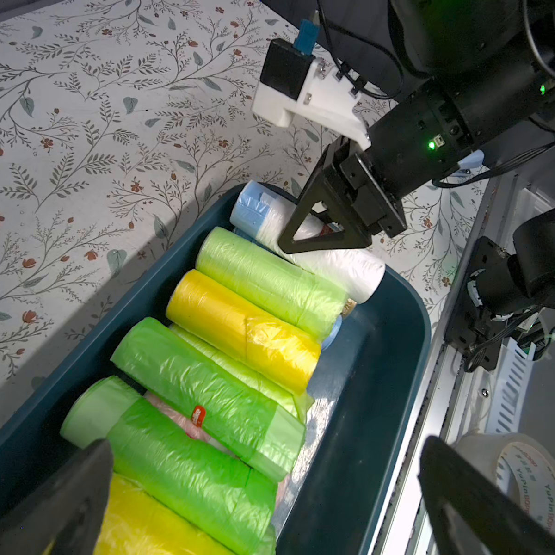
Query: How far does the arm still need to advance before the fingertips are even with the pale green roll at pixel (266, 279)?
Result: 17.5cm.
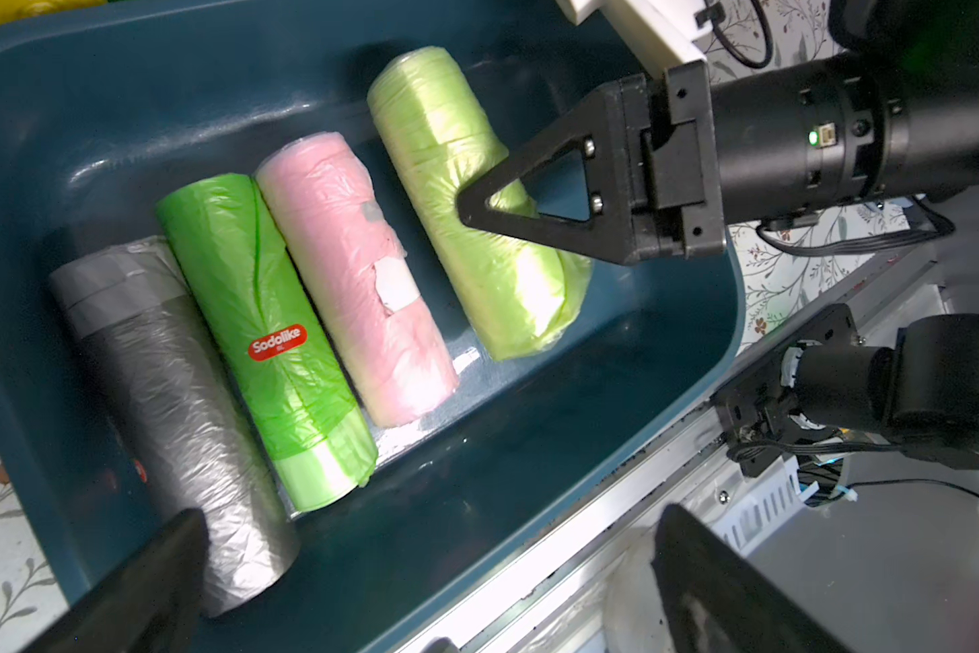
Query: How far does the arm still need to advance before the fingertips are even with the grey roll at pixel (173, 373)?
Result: 8.4cm.
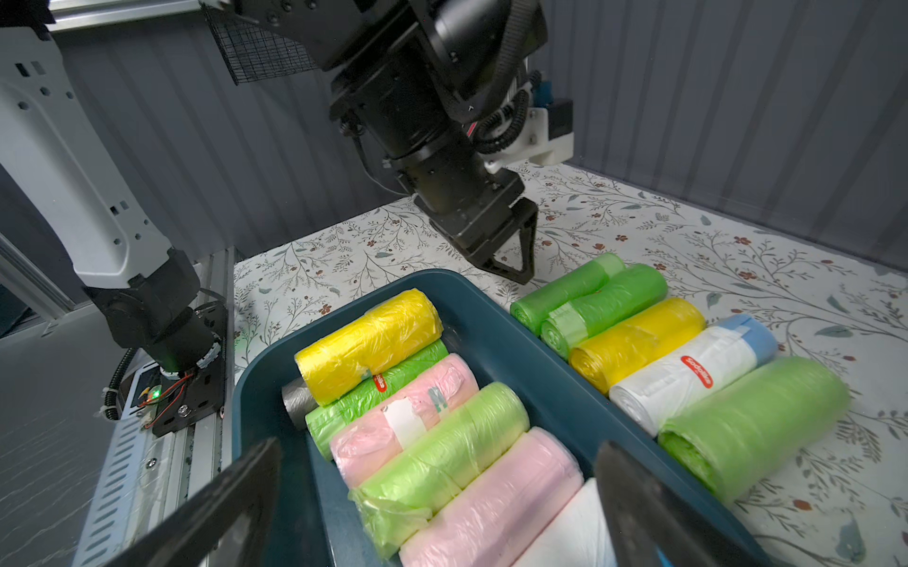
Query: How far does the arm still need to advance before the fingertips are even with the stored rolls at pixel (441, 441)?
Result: 10.0cm.
